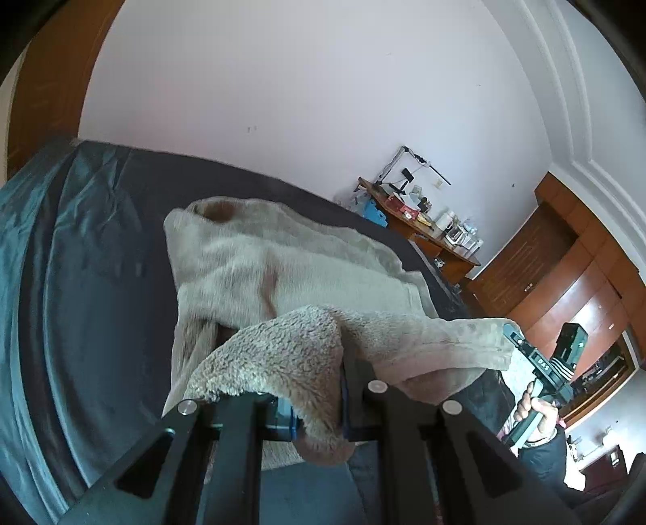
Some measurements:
In this image, pixel (483, 203) is behind pixel (309, 190) by roughly 71 centimeters.
Depth-wise, of pixel (451, 225) and pixel (246, 158), the nearer is pixel (246, 158).
From the camera, pixel (441, 261) is more distant than pixel (355, 204) by 51 centimeters.
